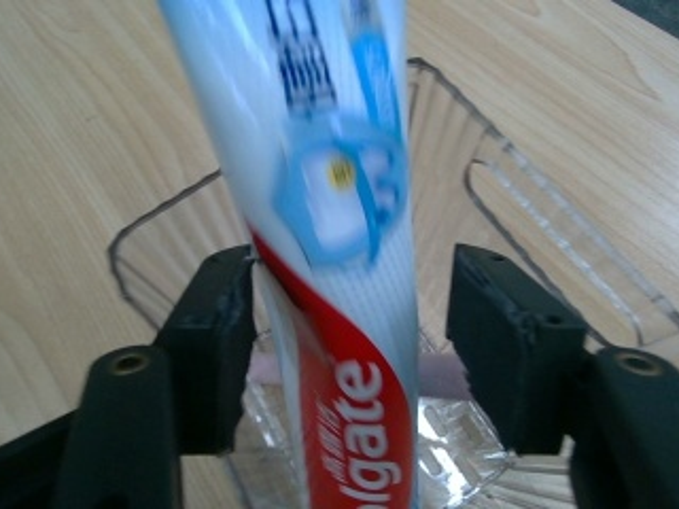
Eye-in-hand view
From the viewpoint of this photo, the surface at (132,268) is 217 millimetres away.
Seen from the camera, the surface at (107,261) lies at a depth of 219 millimetres.
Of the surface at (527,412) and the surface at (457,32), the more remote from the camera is the surface at (457,32).
